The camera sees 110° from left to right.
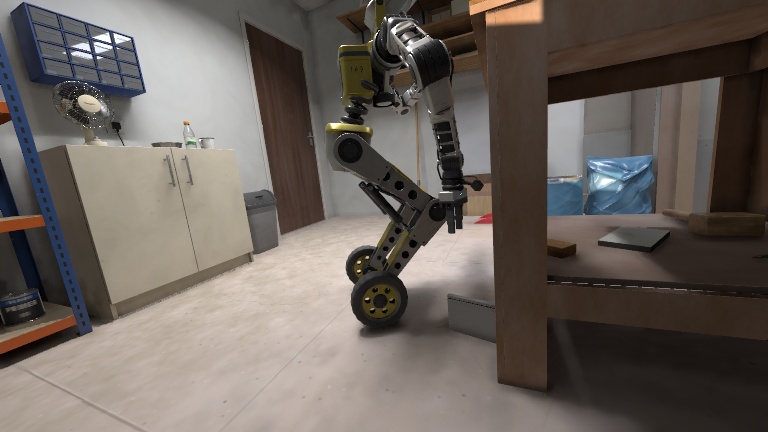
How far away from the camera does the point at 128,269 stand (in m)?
1.306

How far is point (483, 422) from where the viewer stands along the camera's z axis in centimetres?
60.0

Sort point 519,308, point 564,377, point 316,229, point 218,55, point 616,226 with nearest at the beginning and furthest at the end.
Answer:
point 519,308
point 564,377
point 616,226
point 218,55
point 316,229

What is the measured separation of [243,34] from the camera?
2.414m

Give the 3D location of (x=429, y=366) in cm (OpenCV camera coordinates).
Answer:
(13.1, 43.2, 78.3)

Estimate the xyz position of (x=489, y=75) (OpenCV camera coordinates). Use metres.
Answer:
(0.222, -0.295, 0.573)

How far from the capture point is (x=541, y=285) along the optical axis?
24.19 inches

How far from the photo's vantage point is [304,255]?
200.9 centimetres

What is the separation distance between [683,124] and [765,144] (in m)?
1.209

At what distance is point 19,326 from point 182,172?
879 mm

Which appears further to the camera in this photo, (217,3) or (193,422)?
(217,3)

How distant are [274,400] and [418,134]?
2.779 metres

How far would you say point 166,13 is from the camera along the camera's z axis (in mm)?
1863

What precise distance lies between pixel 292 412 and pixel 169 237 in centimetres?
127.9

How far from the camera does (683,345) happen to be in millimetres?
765

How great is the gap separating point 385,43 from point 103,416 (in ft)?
4.238

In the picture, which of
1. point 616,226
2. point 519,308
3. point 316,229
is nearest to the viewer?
point 519,308

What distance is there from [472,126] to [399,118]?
81.1 cm

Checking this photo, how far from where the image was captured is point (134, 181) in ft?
4.382

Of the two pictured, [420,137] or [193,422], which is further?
[420,137]

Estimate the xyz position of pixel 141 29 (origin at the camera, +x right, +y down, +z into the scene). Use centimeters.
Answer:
(-154.0, -118.4, 173.0)

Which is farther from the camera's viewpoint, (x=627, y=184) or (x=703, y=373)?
(x=627, y=184)

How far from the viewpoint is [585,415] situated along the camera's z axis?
0.593 meters
